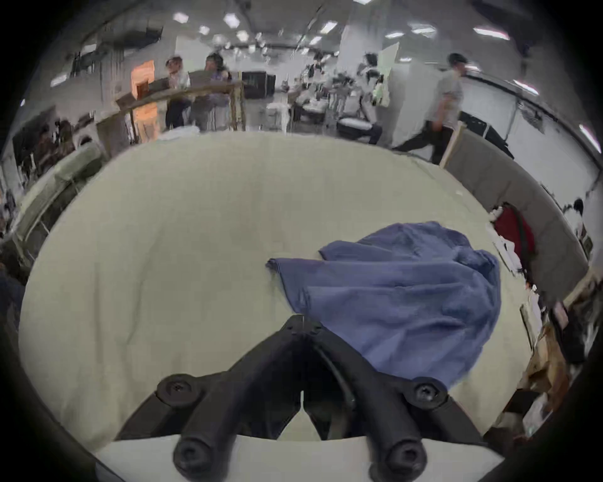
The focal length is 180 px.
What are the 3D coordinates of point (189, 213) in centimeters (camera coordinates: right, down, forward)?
(-21.7, -5.5, 30.0)

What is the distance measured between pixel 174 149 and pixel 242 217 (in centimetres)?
53.7

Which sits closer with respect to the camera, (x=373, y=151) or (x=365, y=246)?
(x=365, y=246)

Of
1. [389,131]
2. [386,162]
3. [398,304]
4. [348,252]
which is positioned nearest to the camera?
[398,304]

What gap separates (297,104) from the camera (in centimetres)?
269.5

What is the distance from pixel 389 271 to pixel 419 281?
5.8 centimetres

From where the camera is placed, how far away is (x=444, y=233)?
1.198 ft

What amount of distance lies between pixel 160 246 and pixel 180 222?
0.201 ft

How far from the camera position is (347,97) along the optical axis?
2588mm

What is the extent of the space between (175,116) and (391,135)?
3.238m

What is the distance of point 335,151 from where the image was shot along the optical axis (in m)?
0.623

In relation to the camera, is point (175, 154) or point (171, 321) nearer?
point (171, 321)

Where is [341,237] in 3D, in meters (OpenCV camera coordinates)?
(0.070, -0.007, 0.311)

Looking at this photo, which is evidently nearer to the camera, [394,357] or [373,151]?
[394,357]

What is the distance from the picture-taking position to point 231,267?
239 mm

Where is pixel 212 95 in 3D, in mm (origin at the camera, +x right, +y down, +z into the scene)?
(-1033, -1685, 1428)

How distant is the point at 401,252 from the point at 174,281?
37.5 centimetres

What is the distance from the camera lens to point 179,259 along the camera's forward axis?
0.232 m

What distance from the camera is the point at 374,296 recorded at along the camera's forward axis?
0.233 m

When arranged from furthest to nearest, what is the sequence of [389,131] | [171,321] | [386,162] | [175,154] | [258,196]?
[389,131] → [386,162] → [175,154] → [258,196] → [171,321]

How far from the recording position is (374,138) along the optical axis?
2.372 m

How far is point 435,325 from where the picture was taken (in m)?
0.204

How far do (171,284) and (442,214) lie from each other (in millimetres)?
687
